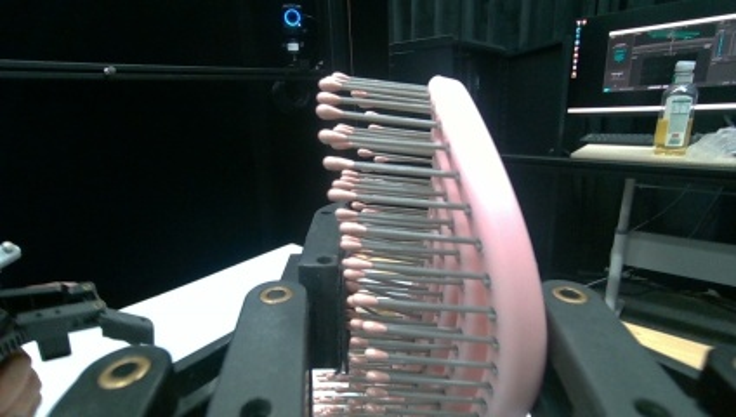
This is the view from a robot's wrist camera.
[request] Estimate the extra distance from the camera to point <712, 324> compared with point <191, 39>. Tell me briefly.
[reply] Point <712, 324> is farther from the camera than point <191, 39> by 0.34 meters.
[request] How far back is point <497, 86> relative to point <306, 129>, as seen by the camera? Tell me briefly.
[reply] From the viewpoint, point <497, 86> is farther than point <306, 129> by approximately 0.33 meters.
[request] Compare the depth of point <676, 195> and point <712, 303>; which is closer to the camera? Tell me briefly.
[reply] The nearer to the camera, of point <676, 195> and point <712, 303>, is point <676, 195>.
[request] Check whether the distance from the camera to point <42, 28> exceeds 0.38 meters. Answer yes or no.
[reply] yes
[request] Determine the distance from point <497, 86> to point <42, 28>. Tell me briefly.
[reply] As the crow flies, point <497, 86> to point <42, 28> is 1.72 meters.
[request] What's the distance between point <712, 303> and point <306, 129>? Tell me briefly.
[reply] A string stretched from point <712, 303> to point <306, 129> would measure 1.89 meters.
